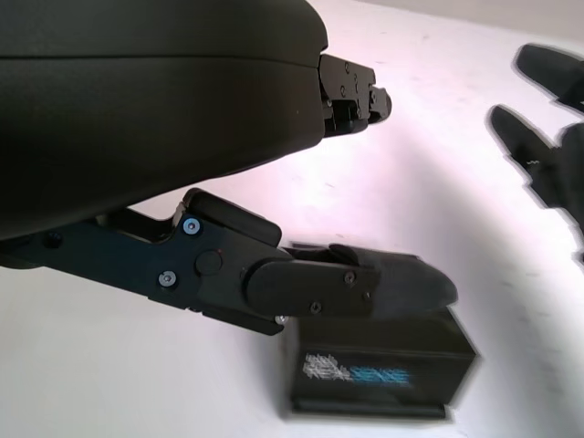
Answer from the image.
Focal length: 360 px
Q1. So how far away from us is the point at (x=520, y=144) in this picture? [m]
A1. 0.260 metres

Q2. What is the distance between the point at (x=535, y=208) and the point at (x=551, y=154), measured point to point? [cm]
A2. 10.8 centimetres

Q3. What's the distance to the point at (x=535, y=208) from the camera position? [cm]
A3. 33.4 centimetres

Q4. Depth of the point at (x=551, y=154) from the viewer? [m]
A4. 0.244 metres

